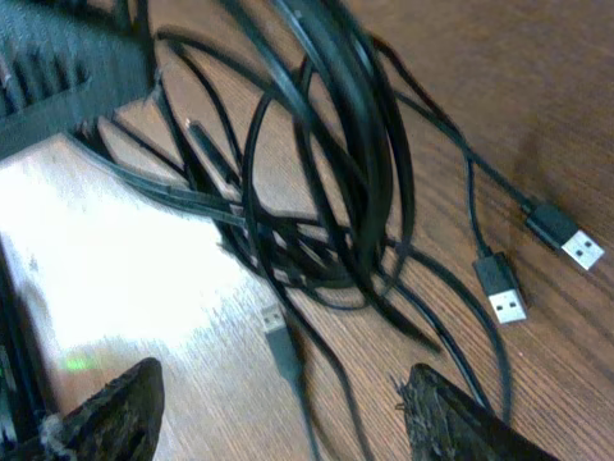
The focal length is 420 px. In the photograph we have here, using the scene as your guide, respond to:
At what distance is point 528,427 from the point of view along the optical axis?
0.17 metres

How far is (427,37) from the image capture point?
0.760 ft

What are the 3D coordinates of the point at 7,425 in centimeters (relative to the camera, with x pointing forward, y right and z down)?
(32.0, -24.1, 15.7)

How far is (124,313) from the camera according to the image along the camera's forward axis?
315 millimetres

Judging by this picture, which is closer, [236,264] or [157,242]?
[236,264]

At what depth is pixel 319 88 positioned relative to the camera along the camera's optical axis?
0.26 meters

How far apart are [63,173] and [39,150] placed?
0.07 metres

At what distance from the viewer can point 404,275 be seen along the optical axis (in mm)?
210

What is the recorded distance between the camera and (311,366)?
0.741ft

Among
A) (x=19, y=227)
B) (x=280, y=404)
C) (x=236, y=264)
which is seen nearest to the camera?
(x=280, y=404)

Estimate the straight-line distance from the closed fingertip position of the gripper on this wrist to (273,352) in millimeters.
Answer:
145

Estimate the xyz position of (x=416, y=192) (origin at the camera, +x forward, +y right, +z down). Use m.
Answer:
(0.216, 0.056, -0.019)

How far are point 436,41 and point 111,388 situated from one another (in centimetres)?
22.9

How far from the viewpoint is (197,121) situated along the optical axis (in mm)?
314

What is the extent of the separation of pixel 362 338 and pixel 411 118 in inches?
4.71

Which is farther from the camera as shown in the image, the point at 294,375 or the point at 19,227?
the point at 19,227

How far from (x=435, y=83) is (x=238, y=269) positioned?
15.8 centimetres

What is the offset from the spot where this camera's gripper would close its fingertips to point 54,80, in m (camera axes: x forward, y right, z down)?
(0.013, -0.063, -0.075)

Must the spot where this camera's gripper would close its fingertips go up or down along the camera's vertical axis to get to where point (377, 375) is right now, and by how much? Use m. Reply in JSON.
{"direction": "down", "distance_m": 0.037}

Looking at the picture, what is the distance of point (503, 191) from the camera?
0.20 meters

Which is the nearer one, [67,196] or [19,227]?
[67,196]

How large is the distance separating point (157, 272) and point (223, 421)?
11.8 centimetres

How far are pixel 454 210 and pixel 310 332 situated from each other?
3.89 inches

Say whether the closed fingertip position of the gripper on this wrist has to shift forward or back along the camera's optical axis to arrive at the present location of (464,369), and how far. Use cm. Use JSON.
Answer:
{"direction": "forward", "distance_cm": 9.2}

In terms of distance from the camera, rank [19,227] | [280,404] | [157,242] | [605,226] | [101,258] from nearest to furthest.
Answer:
1. [605,226]
2. [280,404]
3. [157,242]
4. [101,258]
5. [19,227]

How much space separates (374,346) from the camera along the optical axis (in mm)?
211

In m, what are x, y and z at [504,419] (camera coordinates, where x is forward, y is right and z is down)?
(0.176, 0.082, 0.079)
